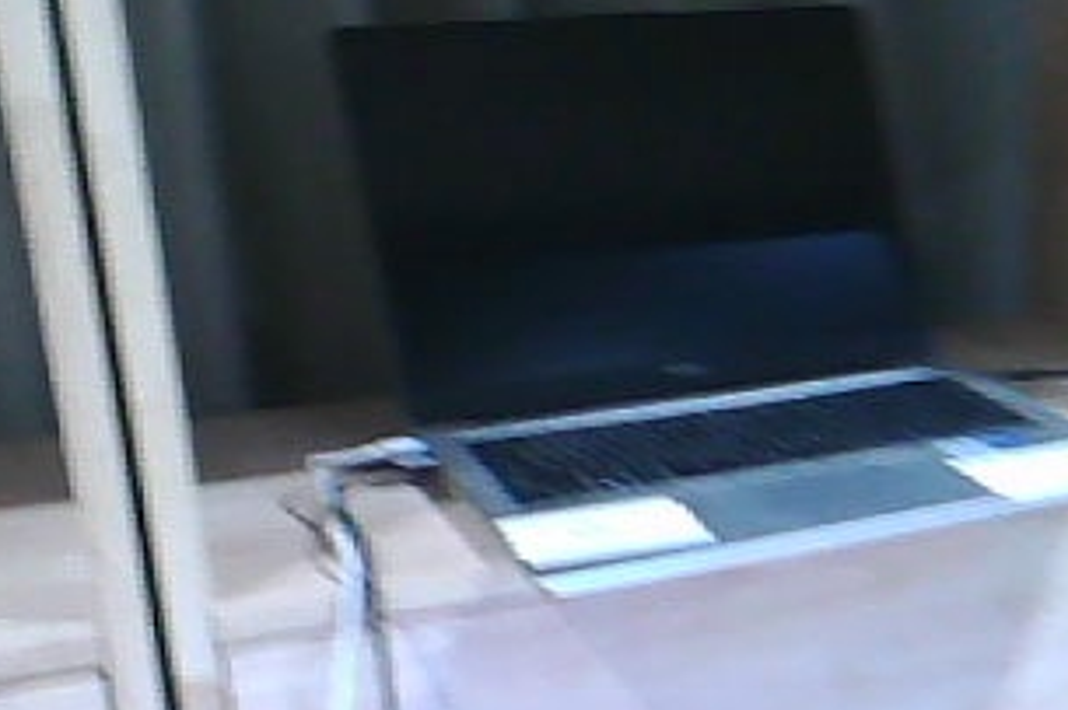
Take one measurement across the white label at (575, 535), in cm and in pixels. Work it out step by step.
True size ≈ 8.2 cm
Endpoints: (511, 546), (694, 516)
Apparent size = √((694 - 511)² + (546 - 516)²) = 185 px
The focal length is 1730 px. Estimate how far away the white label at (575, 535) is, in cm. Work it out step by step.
Depth = focal length × true size / apparent size = 1730 × 8.2 / 185 = 76.7 cm
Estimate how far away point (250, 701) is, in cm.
71.2
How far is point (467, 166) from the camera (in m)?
0.91
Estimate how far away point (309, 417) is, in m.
0.96
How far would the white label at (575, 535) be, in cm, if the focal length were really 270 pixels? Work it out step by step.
Depth = focal length × true size / apparent size = 270 × 8.2 / 185 = 12.0 cm
